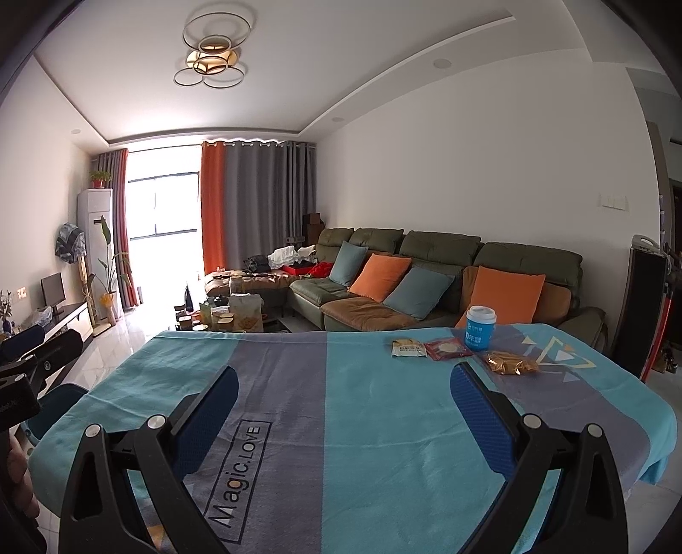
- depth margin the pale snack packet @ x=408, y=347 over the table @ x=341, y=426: 0.6 ft
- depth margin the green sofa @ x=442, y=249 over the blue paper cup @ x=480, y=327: 4.5 ft
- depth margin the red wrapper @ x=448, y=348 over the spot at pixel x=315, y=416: 0.5 ft
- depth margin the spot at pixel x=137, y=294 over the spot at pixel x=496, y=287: 5.8 ft
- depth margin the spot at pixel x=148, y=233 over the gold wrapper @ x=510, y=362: 8.9 ft
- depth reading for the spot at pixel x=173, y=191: 10.2 ft
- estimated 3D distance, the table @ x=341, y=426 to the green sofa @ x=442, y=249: 5.7 ft
